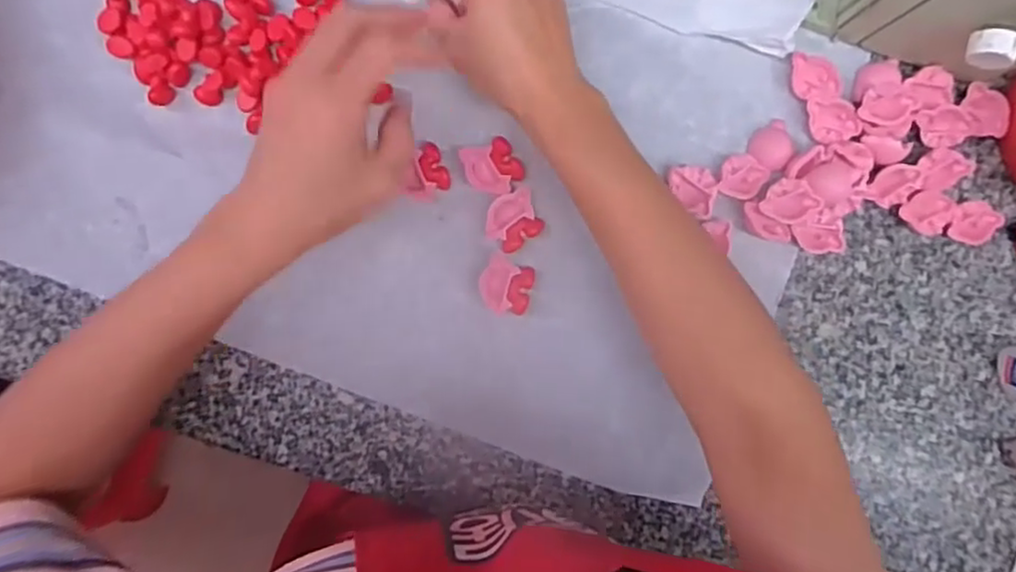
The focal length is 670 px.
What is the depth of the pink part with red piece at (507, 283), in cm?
43.3
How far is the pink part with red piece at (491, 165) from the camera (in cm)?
43.1
